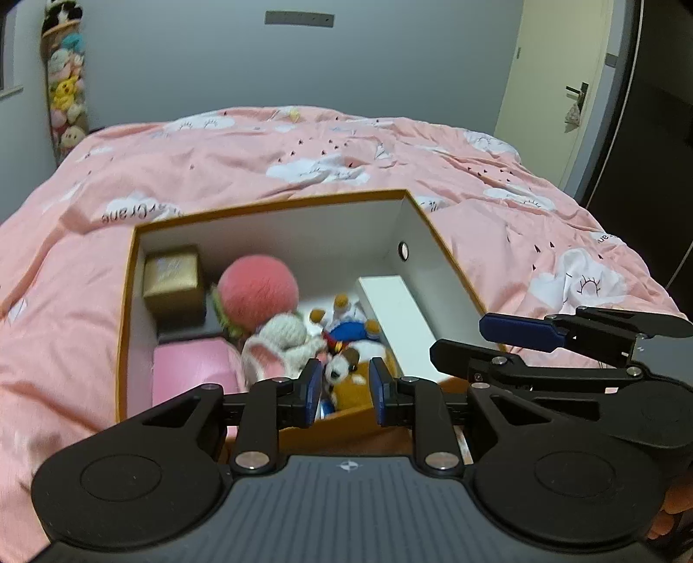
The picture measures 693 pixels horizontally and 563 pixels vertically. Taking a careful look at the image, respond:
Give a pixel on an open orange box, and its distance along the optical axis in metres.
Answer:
(129, 303), 0.229 metres

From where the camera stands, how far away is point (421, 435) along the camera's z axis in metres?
0.07

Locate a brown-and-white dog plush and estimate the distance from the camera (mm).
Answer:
(341, 368), 267 mm

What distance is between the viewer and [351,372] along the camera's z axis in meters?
0.26

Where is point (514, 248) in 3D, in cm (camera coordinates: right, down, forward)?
(24.0, -5.9, 42.2)

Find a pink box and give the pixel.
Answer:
[190, 368]

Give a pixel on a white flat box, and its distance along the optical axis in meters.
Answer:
(402, 320), 0.333 meters

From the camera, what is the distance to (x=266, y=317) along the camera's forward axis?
0.980ft

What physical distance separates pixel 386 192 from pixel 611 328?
262 millimetres

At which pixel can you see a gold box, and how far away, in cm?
[173,285], 27.4 cm

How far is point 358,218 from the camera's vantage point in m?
0.35

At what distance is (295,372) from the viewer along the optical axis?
0.810 feet

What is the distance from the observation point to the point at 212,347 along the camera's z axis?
0.26 metres

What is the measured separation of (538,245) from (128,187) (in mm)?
687

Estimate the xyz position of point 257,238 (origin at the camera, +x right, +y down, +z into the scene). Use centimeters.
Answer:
(-9.8, -5.4, 33.3)

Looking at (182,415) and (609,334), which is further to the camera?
(609,334)

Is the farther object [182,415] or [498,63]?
[498,63]

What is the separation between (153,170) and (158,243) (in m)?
0.30

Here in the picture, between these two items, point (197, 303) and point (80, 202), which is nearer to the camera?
point (197, 303)

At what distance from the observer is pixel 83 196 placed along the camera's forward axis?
0.39m

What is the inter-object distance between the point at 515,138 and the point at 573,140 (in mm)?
577

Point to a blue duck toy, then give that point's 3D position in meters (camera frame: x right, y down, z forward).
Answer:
(348, 331), at (0.000, 0.039, 0.301)

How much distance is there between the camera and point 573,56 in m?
1.36
